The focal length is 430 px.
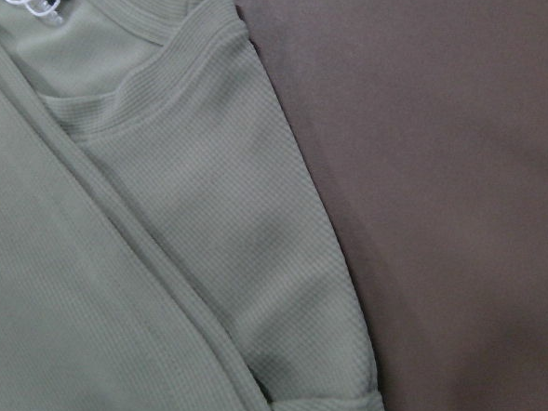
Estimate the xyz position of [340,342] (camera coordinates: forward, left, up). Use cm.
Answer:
(15.3, -2.4, -4.8)

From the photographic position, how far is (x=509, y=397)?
141 millimetres

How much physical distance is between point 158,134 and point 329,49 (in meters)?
0.08

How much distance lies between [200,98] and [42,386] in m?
0.14

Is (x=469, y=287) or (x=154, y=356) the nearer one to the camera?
(x=469, y=287)

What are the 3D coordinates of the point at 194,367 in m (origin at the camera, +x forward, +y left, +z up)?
(0.167, 0.031, -0.063)

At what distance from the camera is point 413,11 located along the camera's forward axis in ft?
0.53

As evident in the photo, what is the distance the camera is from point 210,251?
6.77 inches

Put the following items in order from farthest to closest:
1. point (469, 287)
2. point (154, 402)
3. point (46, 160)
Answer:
point (46, 160), point (154, 402), point (469, 287)

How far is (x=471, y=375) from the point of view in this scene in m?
0.14

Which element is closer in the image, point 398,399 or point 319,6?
point 398,399

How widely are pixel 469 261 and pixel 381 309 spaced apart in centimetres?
3.4

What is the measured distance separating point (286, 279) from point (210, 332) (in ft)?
0.12

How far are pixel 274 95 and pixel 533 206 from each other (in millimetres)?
101

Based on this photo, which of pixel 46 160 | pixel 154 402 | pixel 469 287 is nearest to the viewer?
pixel 469 287

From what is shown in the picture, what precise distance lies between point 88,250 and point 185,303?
0.172 ft

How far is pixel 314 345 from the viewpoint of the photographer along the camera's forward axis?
6.15 inches

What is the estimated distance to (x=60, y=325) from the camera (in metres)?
0.19

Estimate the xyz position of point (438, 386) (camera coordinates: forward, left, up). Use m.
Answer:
(0.147, -0.056, -0.061)

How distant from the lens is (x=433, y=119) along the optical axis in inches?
6.15

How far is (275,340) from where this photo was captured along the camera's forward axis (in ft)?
0.53

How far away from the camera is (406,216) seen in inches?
6.12
